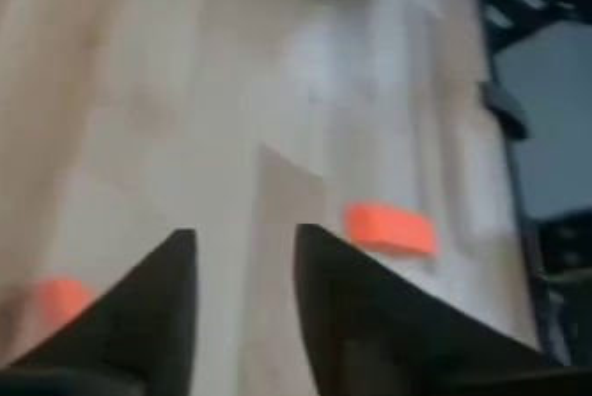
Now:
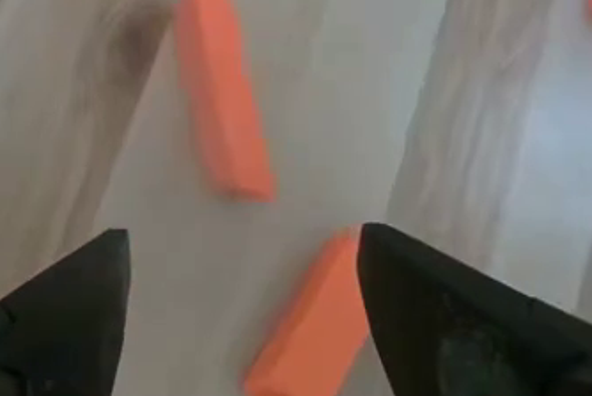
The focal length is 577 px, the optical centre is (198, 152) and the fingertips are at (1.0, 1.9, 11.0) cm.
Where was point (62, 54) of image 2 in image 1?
out of view
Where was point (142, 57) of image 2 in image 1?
[10, 333]
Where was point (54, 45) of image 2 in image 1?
out of view
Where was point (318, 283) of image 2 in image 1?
out of view
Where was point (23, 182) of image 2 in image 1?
out of view
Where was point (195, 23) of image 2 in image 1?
[54, 304]
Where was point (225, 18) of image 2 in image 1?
[81, 297]
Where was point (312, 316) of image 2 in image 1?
out of view
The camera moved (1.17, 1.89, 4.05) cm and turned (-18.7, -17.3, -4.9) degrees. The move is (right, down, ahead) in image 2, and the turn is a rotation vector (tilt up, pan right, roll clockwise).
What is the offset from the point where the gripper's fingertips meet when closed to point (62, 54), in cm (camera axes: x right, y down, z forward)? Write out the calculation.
Match in image 1: out of view, so can't triangulate
Depth by eye ≈ 15.5 cm
Right of the camera = (x − centre x) × depth ÷ focal length = (62 − 198) × 15.5 ÷ 577 = -3.7 cm
Down from the camera = (y − centre y) × depth ÷ focal length = (54 − 152) × 15.5 ÷ 577 = -2.6 cm
From the fingertips = (right, down, depth) − fingertips = (-3.7, -2.6, 15.5) − (1.0, 1.9, 11.0) = (-4.7, -4.5, 4.5) cm
Between the fingers? no
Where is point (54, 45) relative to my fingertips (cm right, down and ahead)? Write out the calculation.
Match in image 1: out of view, so can't triangulate
Depth by eye ≈ 15.4 cm
Right of the camera = (x − centre x) × depth ÷ focal length = (54 − 198) × 15.4 ÷ 577 = -3.8 cm
Down from the camera = (y − centre y) × depth ÷ focal length = (45 − 152) × 15.4 ÷ 577 = -2.9 cm
From the fingertips = (right, down, depth) − fingertips = (-3.8, -2.9, 15.4) − (1.0, 1.9, 11.0) = (-4.8, -4.8, 4.4) cm
Between the fingers? no
